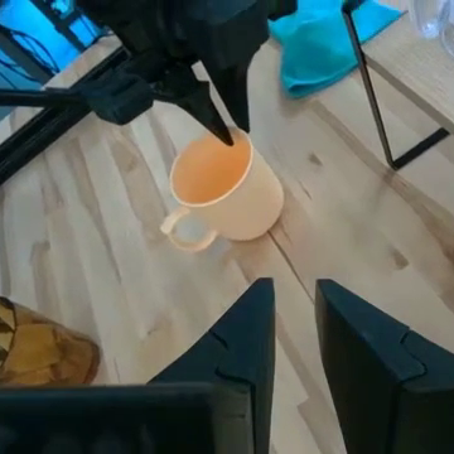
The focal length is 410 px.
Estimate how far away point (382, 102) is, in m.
0.43
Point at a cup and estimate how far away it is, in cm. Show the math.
Location: (240, 201)
Opposite edges: (205, 136), (229, 239)
Size in the image = √((229 − 205)² + (239 − 136)²) = 106 px
Real size ≈ 10.0 cm
Depth = focal length × real size ÷ size in the image = 410 × 10.0 ÷ 106 = 38.7 cm
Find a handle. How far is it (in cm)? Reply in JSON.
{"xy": [193, 246], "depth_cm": 44.0}
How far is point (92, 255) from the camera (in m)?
0.52
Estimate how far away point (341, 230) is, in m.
0.39
